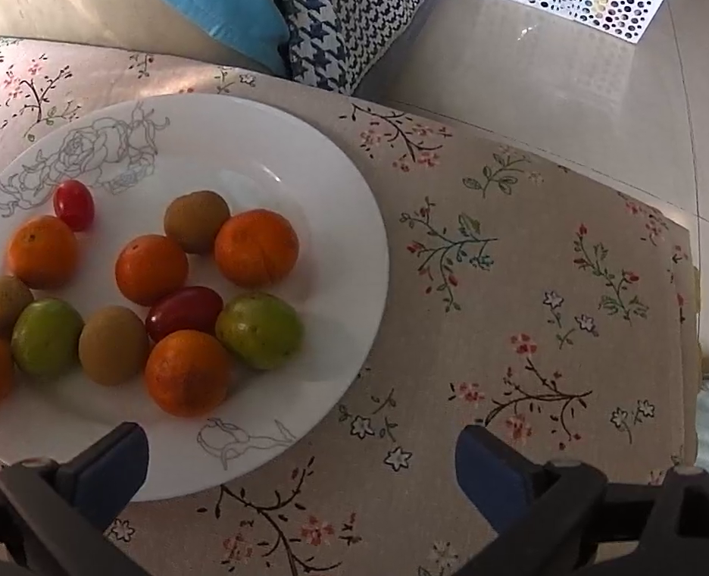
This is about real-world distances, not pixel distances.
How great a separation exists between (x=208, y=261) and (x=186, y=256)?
0.53 inches

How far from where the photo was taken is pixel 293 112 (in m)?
0.29

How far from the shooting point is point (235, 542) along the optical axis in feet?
0.61

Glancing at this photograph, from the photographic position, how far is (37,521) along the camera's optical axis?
64mm

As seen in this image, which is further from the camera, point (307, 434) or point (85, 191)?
point (85, 191)

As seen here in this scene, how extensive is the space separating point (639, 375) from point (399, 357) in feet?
0.37

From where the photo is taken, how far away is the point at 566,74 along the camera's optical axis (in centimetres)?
93.2

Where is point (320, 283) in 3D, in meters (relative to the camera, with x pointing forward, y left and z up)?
(0.230, 0.014, 0.002)

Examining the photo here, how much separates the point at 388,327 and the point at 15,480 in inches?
6.88

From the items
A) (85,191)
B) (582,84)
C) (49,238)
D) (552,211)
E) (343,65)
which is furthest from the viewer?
(582,84)

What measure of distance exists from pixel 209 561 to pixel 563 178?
0.25 metres

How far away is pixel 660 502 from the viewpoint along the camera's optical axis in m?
0.07

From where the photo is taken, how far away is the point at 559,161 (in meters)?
0.79

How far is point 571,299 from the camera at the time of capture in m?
0.25

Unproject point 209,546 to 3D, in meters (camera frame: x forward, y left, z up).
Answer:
(0.184, 0.051, -0.094)

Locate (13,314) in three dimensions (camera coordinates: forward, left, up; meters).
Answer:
(0.197, 0.136, -0.010)

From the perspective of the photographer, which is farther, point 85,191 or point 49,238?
point 85,191

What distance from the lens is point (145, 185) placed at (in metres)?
0.26

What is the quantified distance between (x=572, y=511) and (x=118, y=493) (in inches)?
3.35

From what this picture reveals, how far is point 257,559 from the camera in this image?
0.18 meters

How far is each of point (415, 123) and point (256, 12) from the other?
0.372 feet

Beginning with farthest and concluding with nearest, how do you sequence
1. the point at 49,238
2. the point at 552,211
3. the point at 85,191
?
the point at 552,211 → the point at 85,191 → the point at 49,238

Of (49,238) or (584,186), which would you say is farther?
(584,186)
